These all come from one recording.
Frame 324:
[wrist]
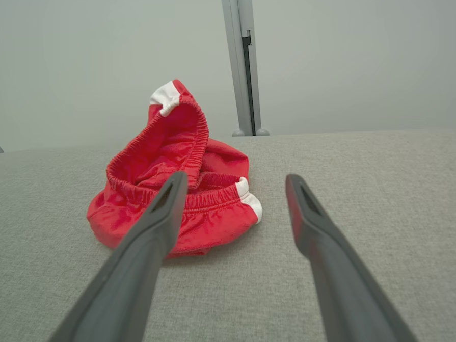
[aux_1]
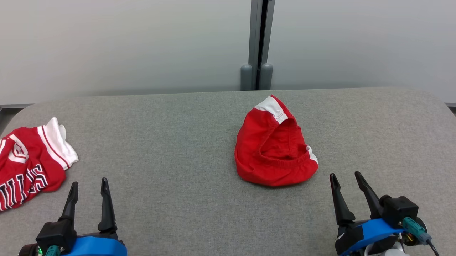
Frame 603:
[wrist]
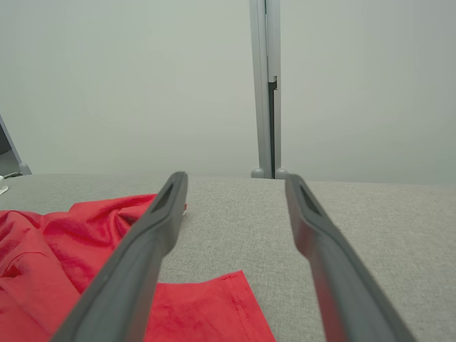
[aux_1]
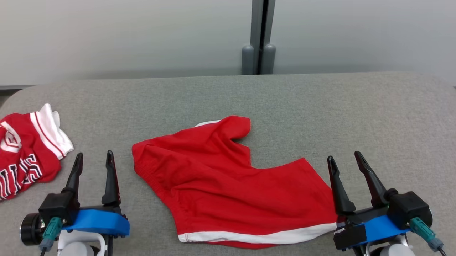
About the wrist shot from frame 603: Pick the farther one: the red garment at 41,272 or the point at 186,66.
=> the point at 186,66
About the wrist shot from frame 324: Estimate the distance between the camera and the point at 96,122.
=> ~79 centimeters
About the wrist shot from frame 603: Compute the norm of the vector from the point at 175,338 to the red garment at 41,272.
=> ~13 centimeters
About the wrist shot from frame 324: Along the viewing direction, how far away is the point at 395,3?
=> ~48 centimeters
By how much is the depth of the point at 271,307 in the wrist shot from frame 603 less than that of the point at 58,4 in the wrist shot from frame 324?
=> 40 centimeters
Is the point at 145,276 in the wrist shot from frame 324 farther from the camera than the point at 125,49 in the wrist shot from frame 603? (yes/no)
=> no
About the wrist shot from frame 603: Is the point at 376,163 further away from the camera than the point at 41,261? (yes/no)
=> yes
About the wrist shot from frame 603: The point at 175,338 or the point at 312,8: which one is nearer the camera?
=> the point at 175,338
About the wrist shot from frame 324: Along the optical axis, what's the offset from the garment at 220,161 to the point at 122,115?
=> ~48 centimeters
